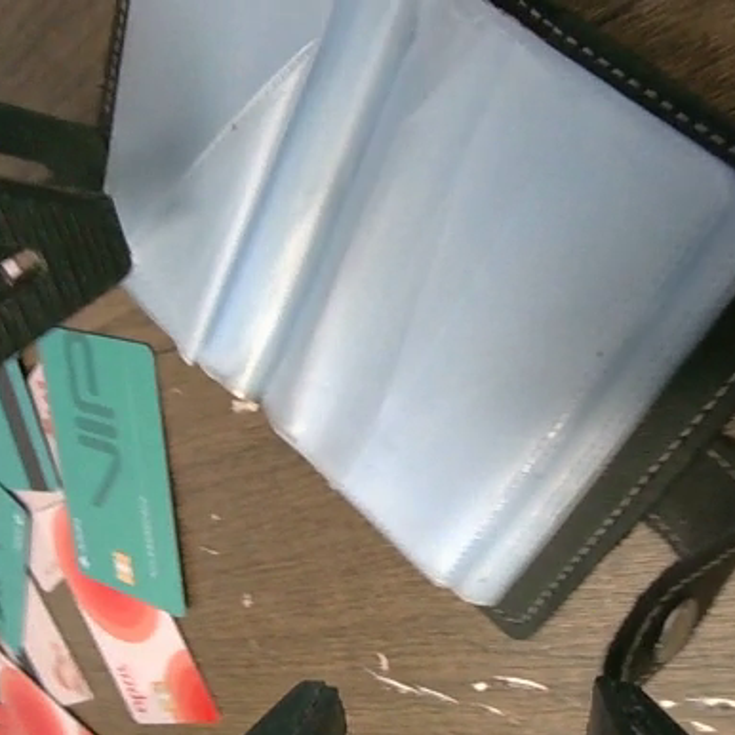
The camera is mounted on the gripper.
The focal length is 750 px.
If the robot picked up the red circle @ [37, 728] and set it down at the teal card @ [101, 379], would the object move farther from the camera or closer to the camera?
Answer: closer
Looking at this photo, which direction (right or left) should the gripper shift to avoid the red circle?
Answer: right
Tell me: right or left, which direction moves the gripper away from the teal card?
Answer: right
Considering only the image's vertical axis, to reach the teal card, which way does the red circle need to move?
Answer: up
